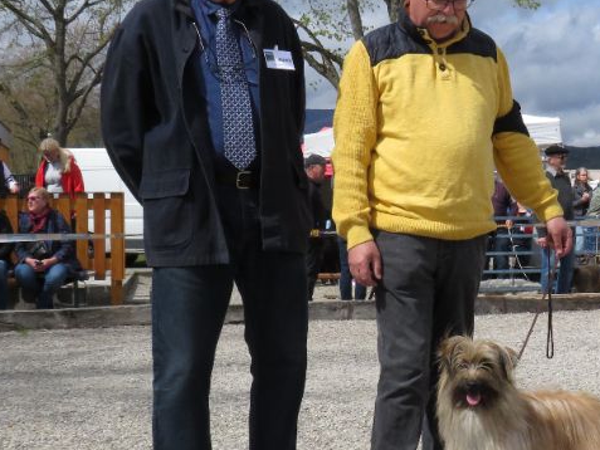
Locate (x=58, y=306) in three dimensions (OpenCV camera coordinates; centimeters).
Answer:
(-296, 101, 1514)

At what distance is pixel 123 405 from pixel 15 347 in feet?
13.4

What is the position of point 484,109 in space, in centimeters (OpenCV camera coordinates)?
(67, -42, 433)

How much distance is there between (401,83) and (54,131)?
38.2 metres

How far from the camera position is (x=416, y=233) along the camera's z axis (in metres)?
4.21

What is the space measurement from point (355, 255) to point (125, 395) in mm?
4462

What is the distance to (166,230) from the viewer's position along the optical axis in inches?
165

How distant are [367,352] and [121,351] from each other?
2.26 m

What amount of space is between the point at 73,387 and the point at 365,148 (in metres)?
5.06

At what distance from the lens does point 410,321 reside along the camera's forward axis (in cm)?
424

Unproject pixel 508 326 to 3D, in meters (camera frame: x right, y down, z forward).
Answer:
(2.19, 1.06, 12.47)

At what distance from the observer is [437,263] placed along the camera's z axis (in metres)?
4.25

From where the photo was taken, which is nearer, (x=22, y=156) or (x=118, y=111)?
(x=118, y=111)

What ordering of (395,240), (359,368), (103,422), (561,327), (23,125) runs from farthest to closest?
1. (23,125)
2. (561,327)
3. (359,368)
4. (103,422)
5. (395,240)

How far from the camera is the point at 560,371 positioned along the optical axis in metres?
8.94

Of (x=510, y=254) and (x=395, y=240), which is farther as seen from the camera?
(x=510, y=254)

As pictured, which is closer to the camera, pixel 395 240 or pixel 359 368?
pixel 395 240

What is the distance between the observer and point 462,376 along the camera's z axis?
390 cm

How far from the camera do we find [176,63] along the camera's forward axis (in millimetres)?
4209

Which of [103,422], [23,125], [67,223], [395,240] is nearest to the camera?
[395,240]

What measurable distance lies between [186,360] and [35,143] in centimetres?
4259

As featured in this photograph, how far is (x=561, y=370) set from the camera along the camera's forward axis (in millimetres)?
9006

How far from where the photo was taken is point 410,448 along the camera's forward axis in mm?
4265
